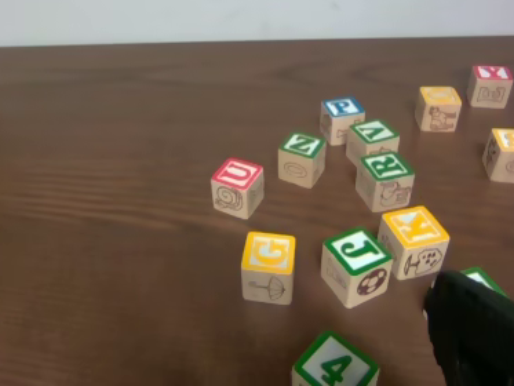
Question: Figure out the distance from the fingertips to the block at (356,257).
Options: 97 mm | 189 mm
Answer: 189 mm

